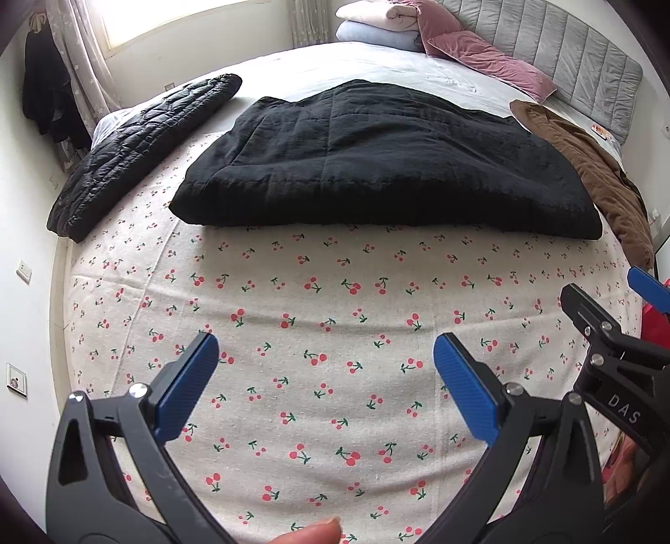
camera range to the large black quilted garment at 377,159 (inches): 8.5
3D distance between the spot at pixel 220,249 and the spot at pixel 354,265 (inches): 5.3
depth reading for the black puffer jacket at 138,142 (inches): 13.6
